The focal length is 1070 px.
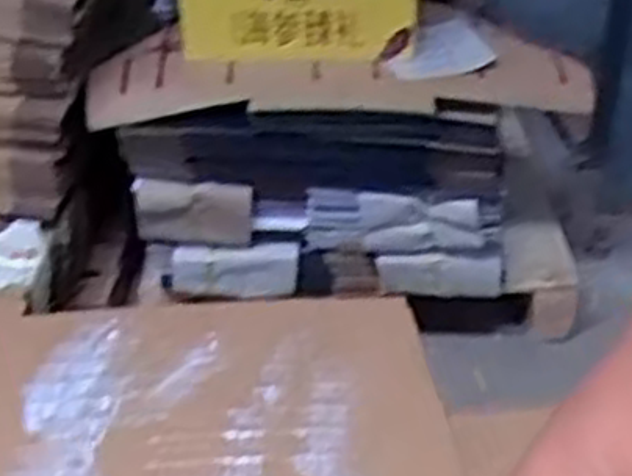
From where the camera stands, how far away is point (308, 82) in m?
1.804

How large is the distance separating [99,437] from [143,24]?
185.7cm

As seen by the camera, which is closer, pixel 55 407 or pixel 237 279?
pixel 55 407

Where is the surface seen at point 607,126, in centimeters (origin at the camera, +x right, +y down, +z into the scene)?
(69.8, -26.8, 253.7)

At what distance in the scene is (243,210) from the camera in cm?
187.6

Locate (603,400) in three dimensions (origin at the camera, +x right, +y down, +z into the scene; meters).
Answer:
(0.090, 0.051, 0.334)

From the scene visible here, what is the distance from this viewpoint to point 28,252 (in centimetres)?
176.5

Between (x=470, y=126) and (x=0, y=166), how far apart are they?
30.90 inches

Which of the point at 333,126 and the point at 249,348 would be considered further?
the point at 333,126

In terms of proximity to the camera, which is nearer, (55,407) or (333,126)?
(55,407)

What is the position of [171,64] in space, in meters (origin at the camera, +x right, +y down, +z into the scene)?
(-0.255, -0.306, 1.897)

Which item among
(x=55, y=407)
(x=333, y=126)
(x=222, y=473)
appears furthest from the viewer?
(x=333, y=126)

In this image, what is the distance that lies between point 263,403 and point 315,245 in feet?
3.631

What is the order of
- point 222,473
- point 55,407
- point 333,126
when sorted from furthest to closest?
point 333,126 → point 55,407 → point 222,473

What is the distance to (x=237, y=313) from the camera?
90.4 cm

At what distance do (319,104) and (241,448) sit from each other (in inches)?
42.71

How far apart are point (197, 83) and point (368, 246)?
41.0 cm

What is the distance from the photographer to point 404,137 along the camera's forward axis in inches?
68.85

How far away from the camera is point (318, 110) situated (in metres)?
1.732

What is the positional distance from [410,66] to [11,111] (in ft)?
2.224

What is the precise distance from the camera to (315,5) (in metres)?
1.838

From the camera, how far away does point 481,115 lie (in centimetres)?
181.9

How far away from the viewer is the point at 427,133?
176.3 cm
